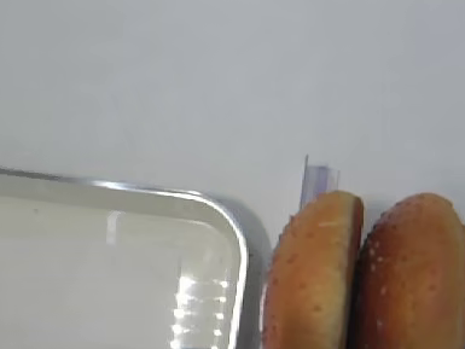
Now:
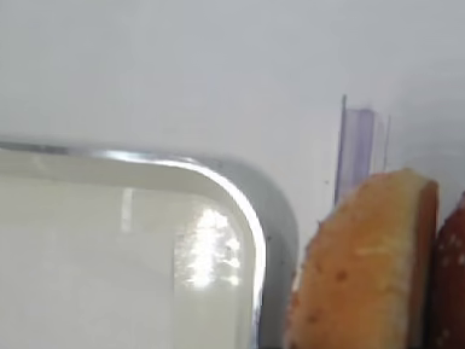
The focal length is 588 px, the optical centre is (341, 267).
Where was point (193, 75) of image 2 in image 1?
[203, 139]
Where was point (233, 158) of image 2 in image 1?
[228, 197]
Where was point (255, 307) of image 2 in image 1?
[238, 298]
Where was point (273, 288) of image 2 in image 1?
[252, 287]
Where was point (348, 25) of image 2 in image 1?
[312, 111]
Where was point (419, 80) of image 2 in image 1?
[360, 149]
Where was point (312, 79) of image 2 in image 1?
[286, 145]
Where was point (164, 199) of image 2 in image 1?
[177, 224]
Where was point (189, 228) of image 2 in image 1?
[193, 245]
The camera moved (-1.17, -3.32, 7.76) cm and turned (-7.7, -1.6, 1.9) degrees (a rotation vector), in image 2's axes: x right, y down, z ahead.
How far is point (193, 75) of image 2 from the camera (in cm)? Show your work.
In image 1: (203, 139)
Lens distortion: small
Without the rotation = (203, 139) rotated by (7.7, 1.6, -1.9) degrees = (210, 59)
Shift in x = 210 - 193 = 17 px
Pixels from centre = 210 - 341 = -131 px
Depth = (focal length · move right - pixels from centre · move ahead) / shift = (588 · (-1.17) - (-131) · 7.76) / 17 = (-687.96 - (-1016.56)) / 17 = 328.6 / 17 = 19.3 cm
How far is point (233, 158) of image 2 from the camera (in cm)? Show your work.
In image 1: (228, 197)
Lens distortion: small
Without the rotation = (228, 197) rotated by (7.7, 1.6, -1.9) degrees = (239, 119)
Shift in y = 119 - 158 = -39 px
Pixels from centre = 119 - 267 = -148 px
Depth = (focal length · move down - pixels from centre · move ahead) / shift = (588 · (-3.32) - (-148) · 7.76) / (-39) = (-1952.16 - (-1148.48)) / (-39) = -803.68 / (-39) = 20.6 cm
